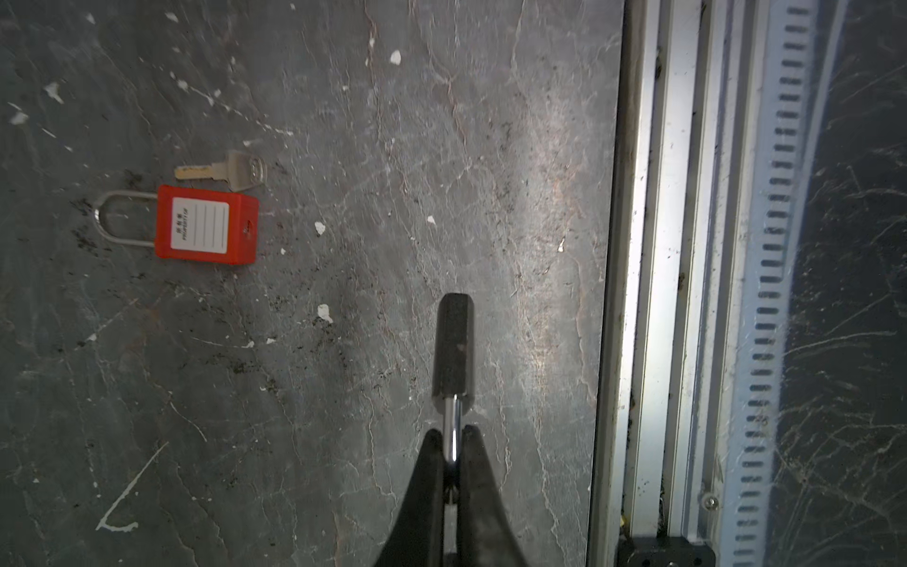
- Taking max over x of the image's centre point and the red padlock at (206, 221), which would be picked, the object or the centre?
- The centre.
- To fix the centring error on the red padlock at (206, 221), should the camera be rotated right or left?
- Left.
